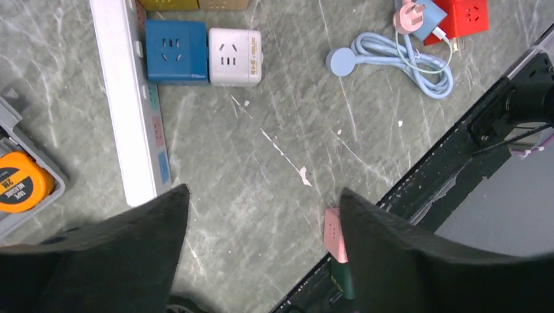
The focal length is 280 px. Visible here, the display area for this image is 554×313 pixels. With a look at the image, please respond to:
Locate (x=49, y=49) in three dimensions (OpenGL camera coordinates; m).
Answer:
(-0.251, 0.120, -0.308)

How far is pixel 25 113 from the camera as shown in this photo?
1.020 ft

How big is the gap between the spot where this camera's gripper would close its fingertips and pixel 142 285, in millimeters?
71

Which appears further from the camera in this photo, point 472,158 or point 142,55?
point 472,158

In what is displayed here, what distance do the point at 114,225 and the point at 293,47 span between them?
345 mm

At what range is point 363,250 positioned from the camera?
107 mm

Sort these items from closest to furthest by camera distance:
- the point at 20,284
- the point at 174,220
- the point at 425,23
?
1. the point at 20,284
2. the point at 174,220
3. the point at 425,23

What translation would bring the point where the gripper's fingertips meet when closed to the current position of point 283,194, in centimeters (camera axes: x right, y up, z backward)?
(1.6, -3.5, -25.9)

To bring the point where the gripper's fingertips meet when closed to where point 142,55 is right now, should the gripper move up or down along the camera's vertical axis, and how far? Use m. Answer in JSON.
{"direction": "up", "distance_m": 0.120}

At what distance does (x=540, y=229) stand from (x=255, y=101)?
2.086ft

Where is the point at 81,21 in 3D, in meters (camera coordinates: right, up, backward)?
(-0.218, 0.154, -0.312)

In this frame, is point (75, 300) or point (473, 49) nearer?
point (75, 300)

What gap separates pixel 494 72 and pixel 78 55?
0.620 meters

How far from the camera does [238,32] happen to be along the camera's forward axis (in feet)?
0.994

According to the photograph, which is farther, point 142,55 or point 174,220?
point 142,55

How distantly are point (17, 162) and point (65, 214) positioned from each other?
0.260ft

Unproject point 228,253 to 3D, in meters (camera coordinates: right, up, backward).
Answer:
(-0.067, -0.136, -0.400)

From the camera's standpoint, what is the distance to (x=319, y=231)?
0.434m

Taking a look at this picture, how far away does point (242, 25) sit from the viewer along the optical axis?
14.12 inches

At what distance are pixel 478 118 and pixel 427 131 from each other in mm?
97

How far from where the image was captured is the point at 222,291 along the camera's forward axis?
1.336ft

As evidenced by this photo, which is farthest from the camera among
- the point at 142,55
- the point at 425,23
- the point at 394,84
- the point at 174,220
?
the point at 394,84

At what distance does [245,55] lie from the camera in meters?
0.307

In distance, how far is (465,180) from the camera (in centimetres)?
49.1

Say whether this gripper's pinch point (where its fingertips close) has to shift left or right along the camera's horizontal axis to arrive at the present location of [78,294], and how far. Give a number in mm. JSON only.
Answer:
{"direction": "left", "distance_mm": 41}

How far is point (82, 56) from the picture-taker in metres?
0.317

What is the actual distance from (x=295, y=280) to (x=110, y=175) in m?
0.302
